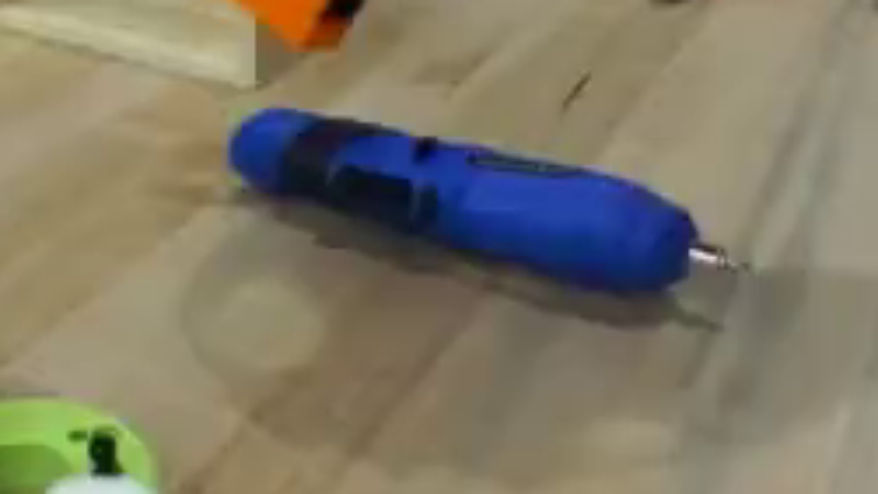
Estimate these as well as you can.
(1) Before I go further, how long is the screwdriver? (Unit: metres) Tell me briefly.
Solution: Approximately 0.221 meters.
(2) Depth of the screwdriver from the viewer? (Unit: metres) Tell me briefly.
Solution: It's about 0.519 meters away.
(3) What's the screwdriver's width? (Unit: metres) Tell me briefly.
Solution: Probably around 0.045 meters.
